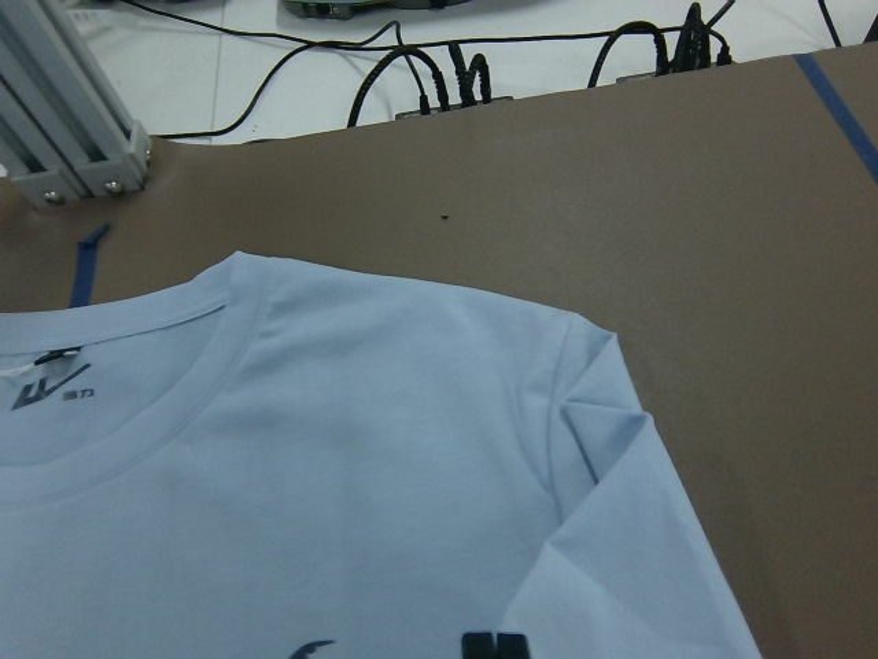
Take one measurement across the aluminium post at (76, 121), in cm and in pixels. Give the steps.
Real size ≈ 8.7 cm
Edges: (76, 29), (76, 199)
Size in the image = 199 - 29 = 170 px
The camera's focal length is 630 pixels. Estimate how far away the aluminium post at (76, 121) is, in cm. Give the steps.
Distance = focal length * real size / size in the image = 630 * 8.7 / 170 = 32.2 cm
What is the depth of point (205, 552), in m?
0.244
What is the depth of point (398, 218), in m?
0.326
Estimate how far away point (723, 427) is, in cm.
25.2
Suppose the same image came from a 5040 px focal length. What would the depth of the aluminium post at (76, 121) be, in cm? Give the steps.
Distance = focal length * real size / size in the image = 5040 * 8.7 / 170 = 257.9 cm
